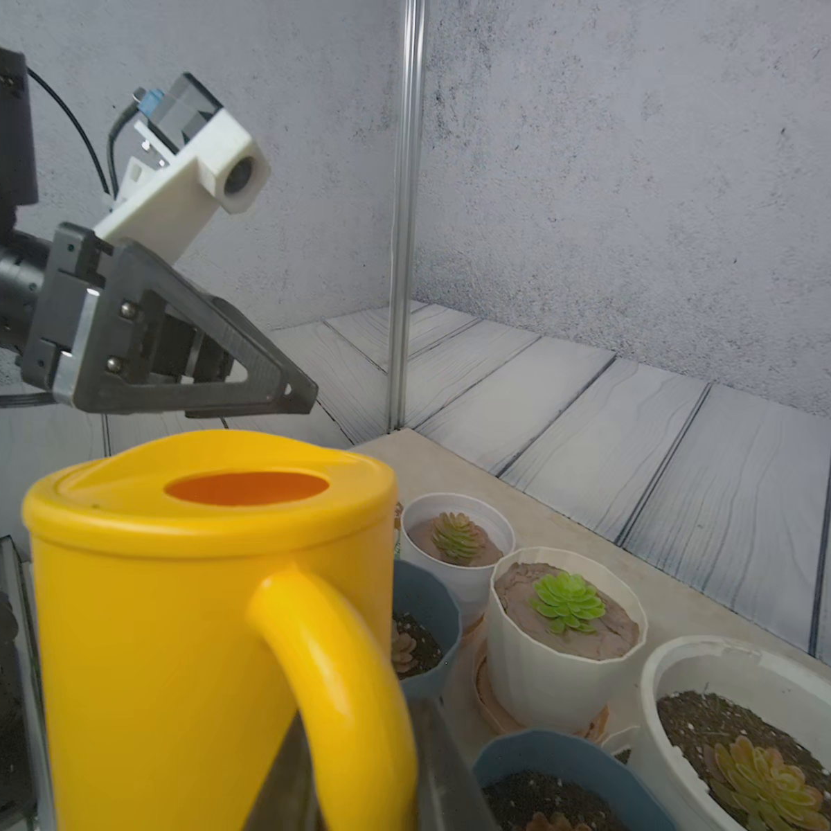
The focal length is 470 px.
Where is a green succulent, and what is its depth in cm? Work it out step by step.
Location: (564, 598)
Edges: (549, 619), (591, 585)
Size in the image = √((591 − 549)² + (619 − 585)²) = 54 px
Physical size ≈ 4.7 cm
Distance = focal length × physical size / size in the image = 470 × 4.7 / 54 = 40.9 cm
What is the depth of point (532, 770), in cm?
32.6
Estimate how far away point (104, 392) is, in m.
0.197
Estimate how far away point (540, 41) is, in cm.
62.4
